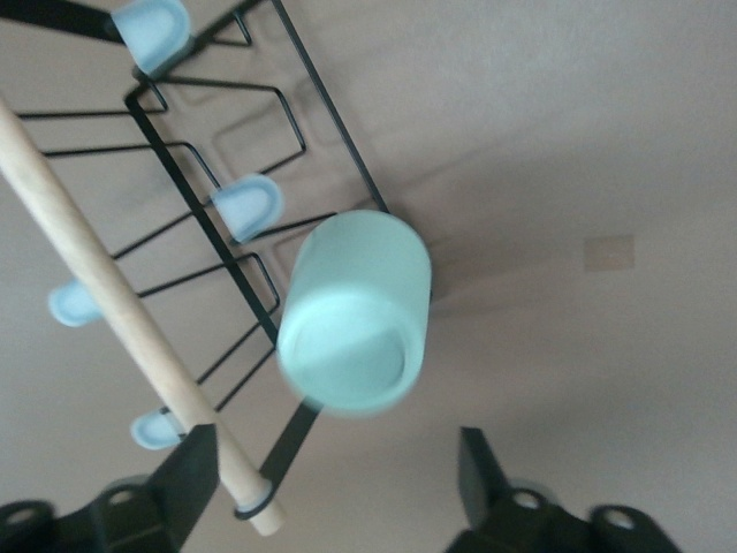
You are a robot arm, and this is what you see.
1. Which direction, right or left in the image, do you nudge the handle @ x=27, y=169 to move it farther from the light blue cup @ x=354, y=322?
left
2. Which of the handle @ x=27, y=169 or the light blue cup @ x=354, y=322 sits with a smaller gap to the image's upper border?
the handle
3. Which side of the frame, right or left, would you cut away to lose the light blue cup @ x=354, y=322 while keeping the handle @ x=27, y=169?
right
